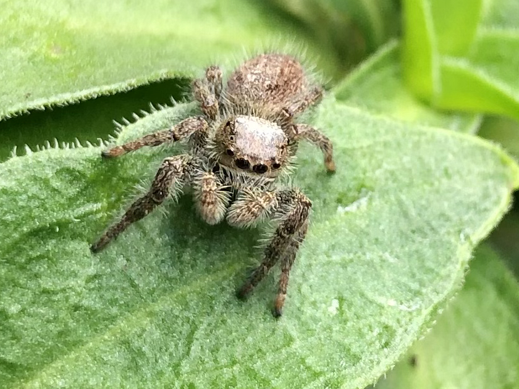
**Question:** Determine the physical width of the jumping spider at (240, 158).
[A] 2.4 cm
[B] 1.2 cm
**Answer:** B

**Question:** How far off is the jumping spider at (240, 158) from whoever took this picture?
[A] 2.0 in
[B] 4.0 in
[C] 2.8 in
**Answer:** A

